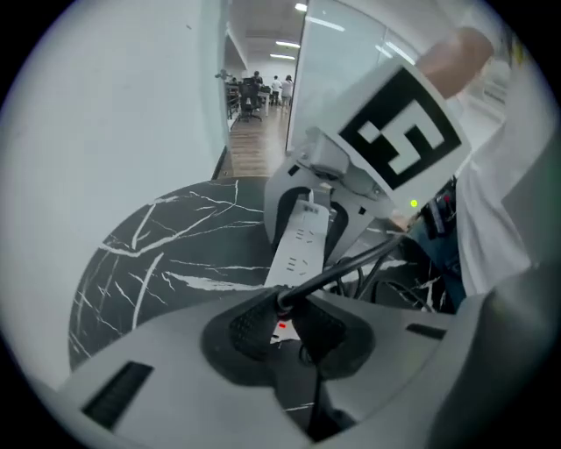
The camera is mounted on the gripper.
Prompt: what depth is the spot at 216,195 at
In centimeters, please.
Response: 22.8 centimeters.

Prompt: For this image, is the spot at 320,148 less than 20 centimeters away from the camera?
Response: Yes.

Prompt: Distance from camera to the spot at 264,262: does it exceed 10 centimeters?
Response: Yes.

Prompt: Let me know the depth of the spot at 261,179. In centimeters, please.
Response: 26.7 centimeters.

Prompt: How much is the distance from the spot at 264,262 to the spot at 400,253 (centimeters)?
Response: 24.0 centimeters.

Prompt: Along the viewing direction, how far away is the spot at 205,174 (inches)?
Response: 43.3 inches.

